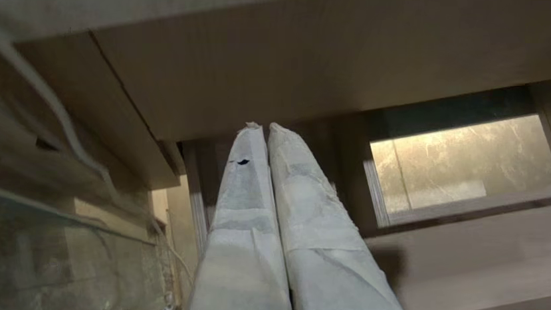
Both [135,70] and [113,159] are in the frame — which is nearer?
[135,70]

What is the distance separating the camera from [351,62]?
434 millimetres

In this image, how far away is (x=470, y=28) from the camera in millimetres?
419

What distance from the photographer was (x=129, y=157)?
1.851 ft

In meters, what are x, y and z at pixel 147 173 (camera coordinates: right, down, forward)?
(-0.207, 0.030, 0.660)

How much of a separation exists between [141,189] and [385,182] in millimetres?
440

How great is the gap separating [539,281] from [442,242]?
0.588 feet

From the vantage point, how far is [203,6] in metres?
0.26

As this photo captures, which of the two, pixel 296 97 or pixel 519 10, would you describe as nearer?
pixel 519 10

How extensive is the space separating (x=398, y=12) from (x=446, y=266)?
56.1cm

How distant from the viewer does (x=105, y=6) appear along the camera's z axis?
0.779 feet

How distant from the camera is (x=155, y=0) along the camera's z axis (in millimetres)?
243

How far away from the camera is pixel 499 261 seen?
79.9 cm

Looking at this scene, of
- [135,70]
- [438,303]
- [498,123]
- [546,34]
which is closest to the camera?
[135,70]

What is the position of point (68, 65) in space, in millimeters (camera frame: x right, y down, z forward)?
(-157, -68, 305)

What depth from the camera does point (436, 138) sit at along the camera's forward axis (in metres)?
0.87

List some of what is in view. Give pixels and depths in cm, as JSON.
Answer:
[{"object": "drawer", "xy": [500, 255], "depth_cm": 80.3}]

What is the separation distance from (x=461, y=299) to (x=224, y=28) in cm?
66.8
